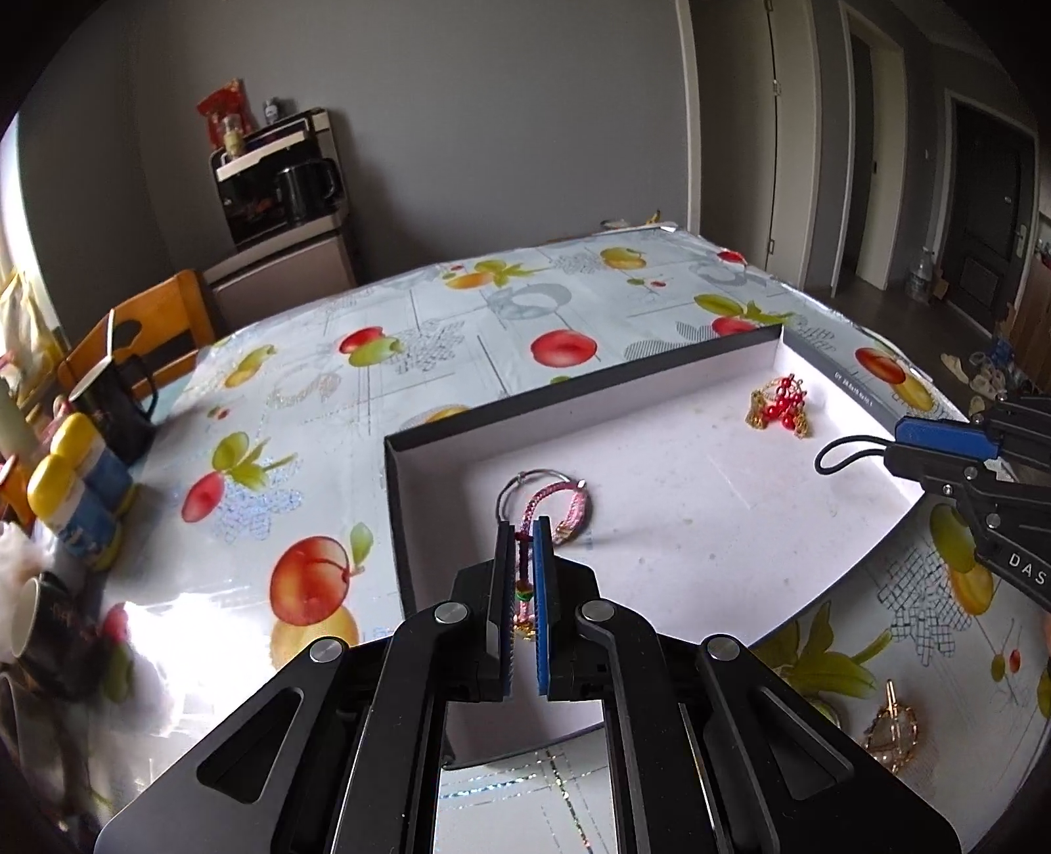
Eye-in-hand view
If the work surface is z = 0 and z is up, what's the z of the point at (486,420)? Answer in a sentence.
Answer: It's 3.2 cm up.
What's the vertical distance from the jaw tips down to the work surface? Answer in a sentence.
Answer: I'd estimate 6.5 cm.
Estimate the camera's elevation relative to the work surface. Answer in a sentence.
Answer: The camera is at 18.0 cm.
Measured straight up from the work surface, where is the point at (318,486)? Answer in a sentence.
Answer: Its height is 0.0 cm.
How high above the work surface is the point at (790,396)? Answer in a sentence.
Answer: It's 1.9 cm up.
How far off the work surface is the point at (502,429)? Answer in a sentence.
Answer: It's 2.3 cm up.
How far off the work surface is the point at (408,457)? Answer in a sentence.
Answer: Its height is 2.5 cm.
